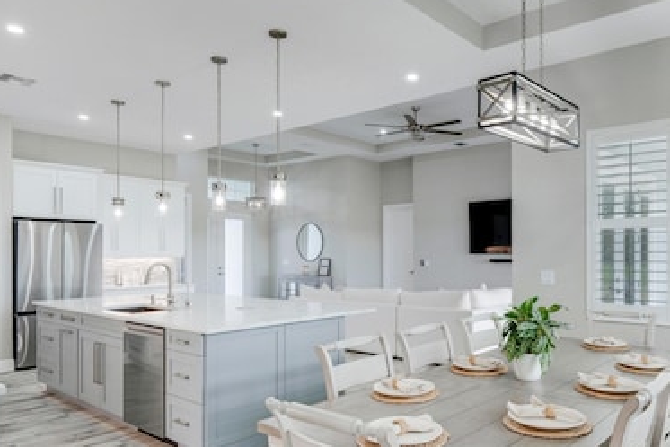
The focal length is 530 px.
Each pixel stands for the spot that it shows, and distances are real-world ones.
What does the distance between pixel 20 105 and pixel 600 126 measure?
557 centimetres

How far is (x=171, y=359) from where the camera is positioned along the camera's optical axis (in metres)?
3.60

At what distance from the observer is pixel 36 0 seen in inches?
145

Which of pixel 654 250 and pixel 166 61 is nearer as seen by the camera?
pixel 654 250

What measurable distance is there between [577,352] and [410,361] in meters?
0.99

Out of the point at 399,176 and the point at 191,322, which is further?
the point at 399,176

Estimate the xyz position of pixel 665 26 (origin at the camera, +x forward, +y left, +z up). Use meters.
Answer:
(3.43, -2.26, 1.35)

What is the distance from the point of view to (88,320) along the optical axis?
4.52m

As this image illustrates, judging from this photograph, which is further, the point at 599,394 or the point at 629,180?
the point at 629,180

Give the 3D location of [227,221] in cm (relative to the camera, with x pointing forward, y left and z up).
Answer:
(1105, 205, -1)

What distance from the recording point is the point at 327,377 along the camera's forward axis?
6.78ft

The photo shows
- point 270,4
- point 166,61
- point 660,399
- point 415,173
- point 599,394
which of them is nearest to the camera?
point 660,399

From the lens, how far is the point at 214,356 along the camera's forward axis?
3.35m

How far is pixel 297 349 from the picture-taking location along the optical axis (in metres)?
3.82

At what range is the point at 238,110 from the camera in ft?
19.7

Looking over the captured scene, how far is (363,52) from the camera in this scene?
4177mm

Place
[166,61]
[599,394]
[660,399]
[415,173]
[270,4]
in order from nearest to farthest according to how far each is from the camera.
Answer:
[660,399] → [599,394] → [270,4] → [166,61] → [415,173]

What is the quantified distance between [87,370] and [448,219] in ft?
19.4

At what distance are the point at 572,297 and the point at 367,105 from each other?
9.60 ft

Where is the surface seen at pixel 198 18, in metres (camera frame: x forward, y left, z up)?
(3.75, 0.84, 1.30)

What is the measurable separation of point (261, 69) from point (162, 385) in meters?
2.59

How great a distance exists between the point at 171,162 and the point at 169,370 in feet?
16.6

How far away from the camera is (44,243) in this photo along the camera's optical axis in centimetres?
668
